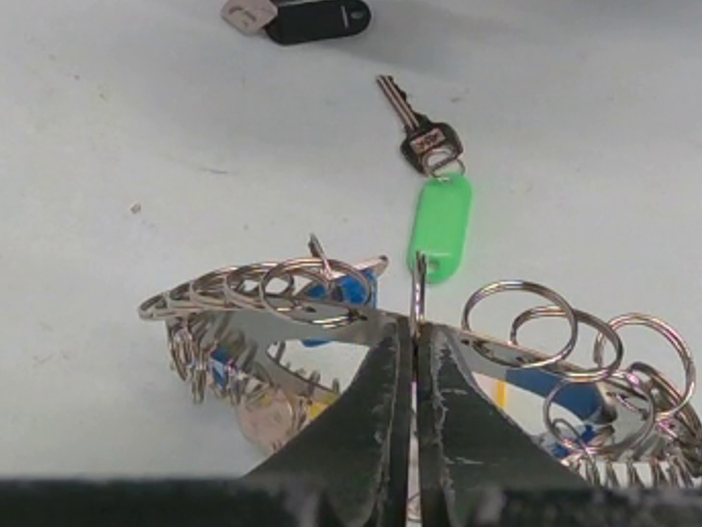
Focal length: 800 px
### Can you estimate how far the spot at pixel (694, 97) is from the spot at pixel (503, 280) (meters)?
0.13

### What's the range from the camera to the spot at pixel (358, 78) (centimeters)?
36

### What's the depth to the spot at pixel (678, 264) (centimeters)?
32

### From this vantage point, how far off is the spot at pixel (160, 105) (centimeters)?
35

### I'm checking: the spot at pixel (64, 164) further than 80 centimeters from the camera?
No.

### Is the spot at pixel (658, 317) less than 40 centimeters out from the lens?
Yes.

